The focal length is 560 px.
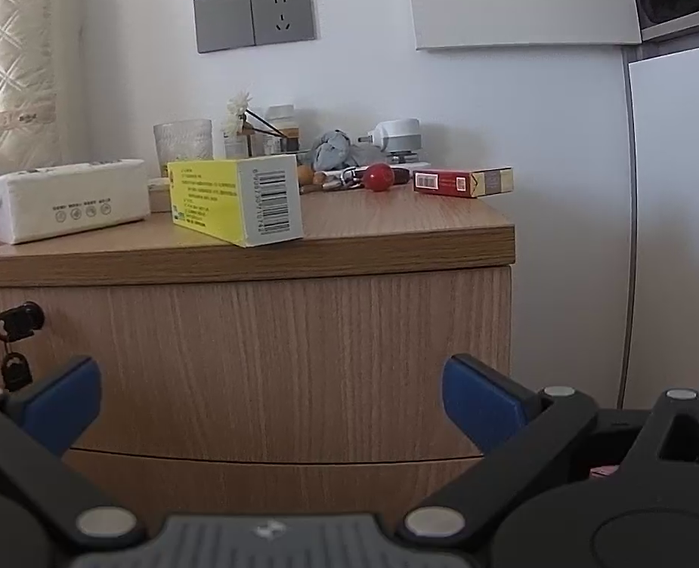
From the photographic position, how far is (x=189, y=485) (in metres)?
0.413

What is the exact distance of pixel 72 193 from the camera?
436 millimetres

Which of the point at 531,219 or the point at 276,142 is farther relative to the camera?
the point at 531,219

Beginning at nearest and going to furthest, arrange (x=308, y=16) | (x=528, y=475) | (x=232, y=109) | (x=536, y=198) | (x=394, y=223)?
(x=528, y=475), (x=394, y=223), (x=232, y=109), (x=308, y=16), (x=536, y=198)

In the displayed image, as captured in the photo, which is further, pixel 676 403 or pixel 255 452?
pixel 255 452

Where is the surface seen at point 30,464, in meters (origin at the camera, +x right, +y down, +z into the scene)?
(-0.042, 0.026, 0.065)

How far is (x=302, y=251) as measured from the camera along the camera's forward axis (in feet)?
1.158

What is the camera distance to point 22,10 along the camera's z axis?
62.2 centimetres

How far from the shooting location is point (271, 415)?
0.394 m

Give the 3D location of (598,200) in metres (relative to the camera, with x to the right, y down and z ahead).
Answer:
(0.389, -0.119, 0.802)

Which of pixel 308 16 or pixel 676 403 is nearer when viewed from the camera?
pixel 676 403

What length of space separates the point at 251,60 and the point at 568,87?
474 millimetres

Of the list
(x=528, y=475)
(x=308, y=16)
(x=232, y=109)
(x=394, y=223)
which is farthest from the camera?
(x=308, y=16)

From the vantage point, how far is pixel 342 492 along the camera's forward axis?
0.407m

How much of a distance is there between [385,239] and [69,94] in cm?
60.5

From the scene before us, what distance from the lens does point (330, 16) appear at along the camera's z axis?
741 millimetres

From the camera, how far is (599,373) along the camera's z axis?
88.0 centimetres

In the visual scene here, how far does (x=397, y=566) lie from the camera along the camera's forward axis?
0.175 feet

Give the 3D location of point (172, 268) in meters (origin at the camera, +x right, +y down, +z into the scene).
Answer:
(-0.117, -0.009, 0.361)

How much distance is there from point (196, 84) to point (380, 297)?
0.560 meters

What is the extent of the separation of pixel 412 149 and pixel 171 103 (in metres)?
0.364

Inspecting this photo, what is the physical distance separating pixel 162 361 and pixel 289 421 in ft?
0.330

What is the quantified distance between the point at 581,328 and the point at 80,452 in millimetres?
747
